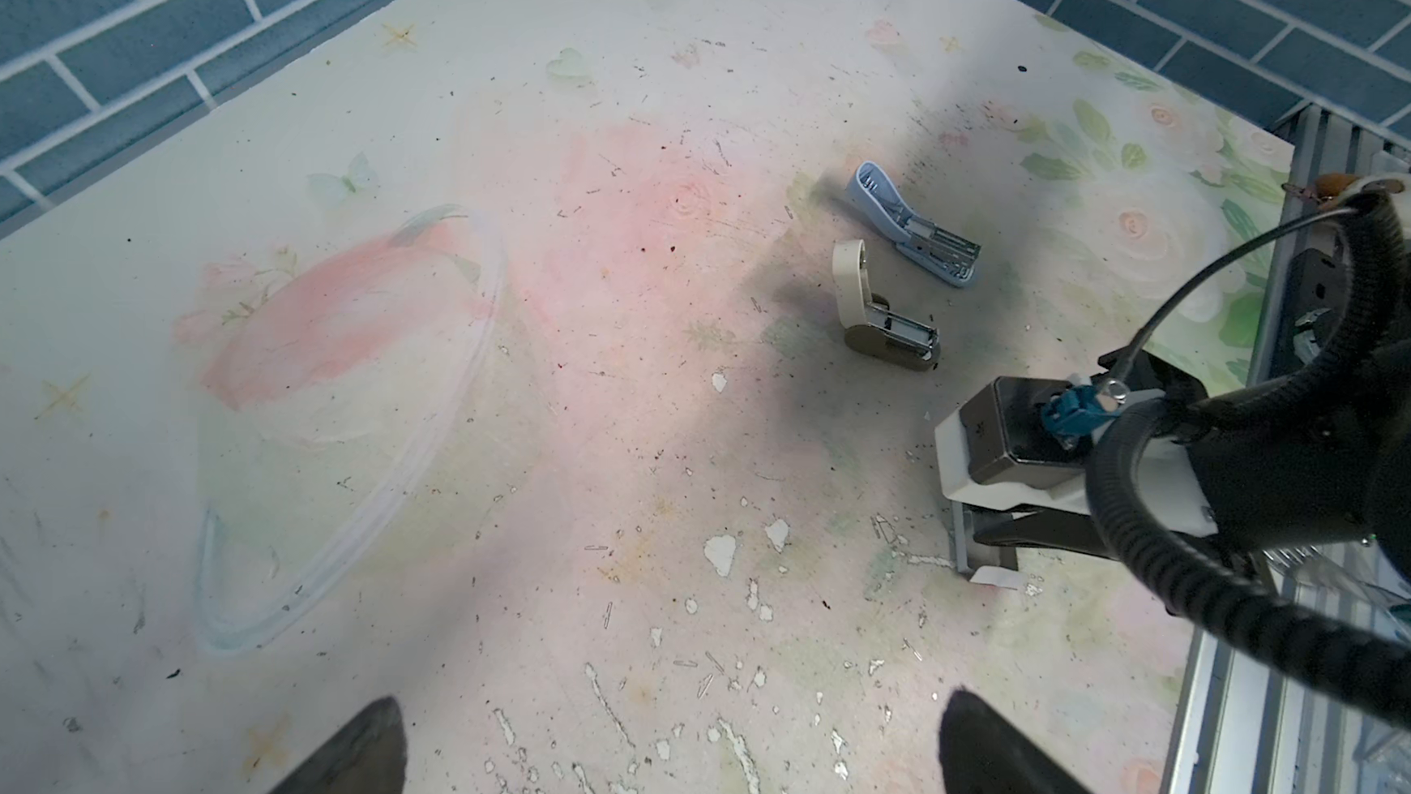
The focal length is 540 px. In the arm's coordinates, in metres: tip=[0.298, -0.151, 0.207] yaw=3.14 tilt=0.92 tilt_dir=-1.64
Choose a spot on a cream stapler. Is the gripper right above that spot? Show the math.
Cream stapler: at (878, 324)
Going straight down, the gripper lands at: (625, 701)
Error right in the image ≈ 0.153 m
Error up in the image ≈ 0.196 m
Image right, in the arm's axes = (cos(yaw), sin(yaw)) = (cos(3.14), sin(3.14)) = (-1.000, 0.002)
Image up, in the arm's axes = (-sin(yaw), cos(yaw)) = (-0.002, -1.000)
Move = error right · image right + error up · image up = 0.153 · (-1.000, 0.002) + 0.196 · (-0.002, -1.000) = (-0.153, -0.196) m
New position = tip + move = (0.298, -0.151) + (-0.153, -0.196) = (0.145, -0.347) m
Distance to move = √((-0.153)² + (-0.196)²) = 0.249 m
Lined up (within 0.02 m)? 0.249 ≥ 0.02, so no
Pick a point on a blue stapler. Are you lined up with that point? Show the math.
Blue stapler: at (913, 227)
Going straight down, the gripper lands at: (625, 701)
Error right in the image ≈ 0.198 m
Error up in the image ≈ 0.279 m
Image right, in the arm's axes = (cos(yaw), sin(yaw)) = (cos(3.14), sin(3.14)) = (-1.000, 0.002)
Image up, in the arm's axes = (-sin(yaw), cos(yaw)) = (-0.002, -1.000)
Move = error right · image right + error up · image up = 0.198 · (-1.000, 0.002) + 0.279 · (-0.002, -1.000) = (-0.199, -0.279) m
New position = tip + move = (0.298, -0.151) + (-0.199, -0.279) = (0.099, -0.430) m
Distance to move = √((-0.199)² + (-0.279)²) = 0.343 m
Lined up (within 0.02 m)? 0.343 ≥ 0.02, so no
